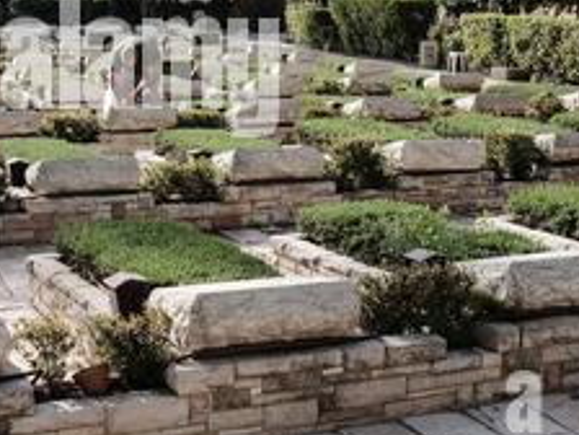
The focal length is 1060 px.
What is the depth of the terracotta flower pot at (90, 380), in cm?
522.3
